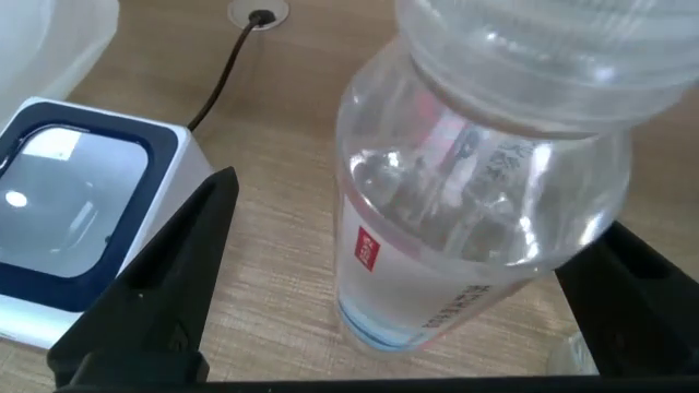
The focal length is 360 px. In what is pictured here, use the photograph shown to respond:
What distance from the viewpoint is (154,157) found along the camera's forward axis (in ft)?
0.501

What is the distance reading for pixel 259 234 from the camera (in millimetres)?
204

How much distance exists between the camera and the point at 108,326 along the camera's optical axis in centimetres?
6.5

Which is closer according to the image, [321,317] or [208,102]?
[321,317]

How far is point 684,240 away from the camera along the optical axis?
20.7cm

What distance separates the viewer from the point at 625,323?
73mm

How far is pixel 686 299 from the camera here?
0.223 feet

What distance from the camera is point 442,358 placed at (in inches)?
6.90

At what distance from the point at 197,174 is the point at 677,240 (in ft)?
0.892

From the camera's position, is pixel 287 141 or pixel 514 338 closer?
pixel 514 338

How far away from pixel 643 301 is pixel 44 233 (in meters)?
0.191

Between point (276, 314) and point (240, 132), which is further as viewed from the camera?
point (240, 132)

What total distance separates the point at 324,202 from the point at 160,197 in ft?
0.311

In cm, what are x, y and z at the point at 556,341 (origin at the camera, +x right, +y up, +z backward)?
(10.8, -7.6, -18.0)

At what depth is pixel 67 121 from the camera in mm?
163

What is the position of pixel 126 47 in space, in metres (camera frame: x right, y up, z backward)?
(-0.178, 0.118, -0.285)

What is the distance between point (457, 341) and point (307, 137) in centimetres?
15.3
